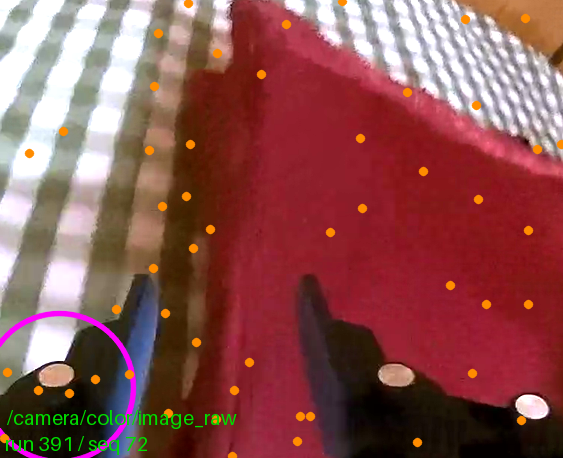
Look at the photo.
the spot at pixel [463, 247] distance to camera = 0.247m
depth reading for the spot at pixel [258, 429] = 0.146m
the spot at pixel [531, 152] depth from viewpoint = 0.345m
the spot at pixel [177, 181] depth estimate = 0.216m
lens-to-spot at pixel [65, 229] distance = 0.178m
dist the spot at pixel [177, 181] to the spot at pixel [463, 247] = 0.157m
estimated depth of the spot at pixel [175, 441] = 0.151m
